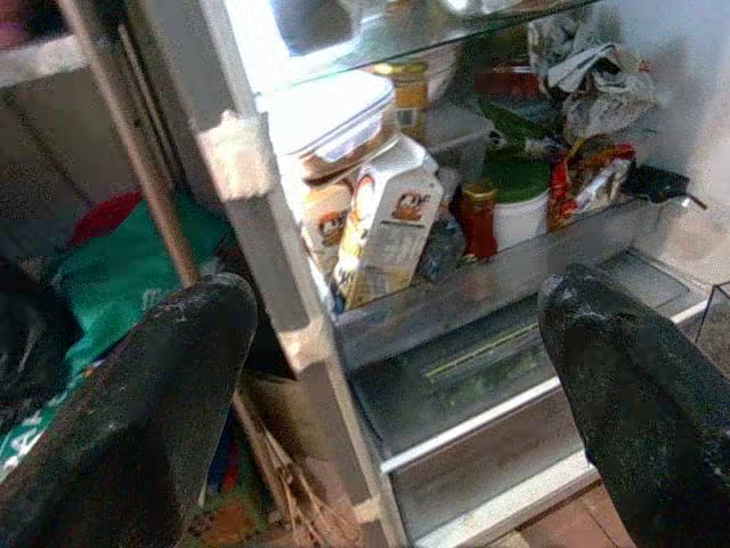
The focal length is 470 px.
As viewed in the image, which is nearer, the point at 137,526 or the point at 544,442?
the point at 137,526

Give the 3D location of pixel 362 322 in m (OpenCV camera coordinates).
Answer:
(-0.005, 0.055, 0.529)

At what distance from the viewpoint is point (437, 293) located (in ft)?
1.827

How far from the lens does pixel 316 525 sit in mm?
796

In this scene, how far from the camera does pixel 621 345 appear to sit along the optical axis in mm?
69

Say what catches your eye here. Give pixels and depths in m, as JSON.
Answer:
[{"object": "shelf", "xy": [501, 274], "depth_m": 0.587}]

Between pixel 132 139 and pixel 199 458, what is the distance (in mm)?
384

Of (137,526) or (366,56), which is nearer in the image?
(137,526)

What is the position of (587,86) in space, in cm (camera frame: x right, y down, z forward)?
(25.5, -21.6, 53.5)

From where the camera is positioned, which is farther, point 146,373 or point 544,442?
point 544,442

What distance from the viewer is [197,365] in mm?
73

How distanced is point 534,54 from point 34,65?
52.1 centimetres

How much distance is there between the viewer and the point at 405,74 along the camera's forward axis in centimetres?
51.0

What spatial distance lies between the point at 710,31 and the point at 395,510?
0.626 meters

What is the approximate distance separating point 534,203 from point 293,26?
1.091ft

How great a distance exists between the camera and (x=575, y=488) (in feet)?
2.392

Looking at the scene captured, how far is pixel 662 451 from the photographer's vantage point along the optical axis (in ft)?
0.203

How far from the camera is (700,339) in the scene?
1.764ft
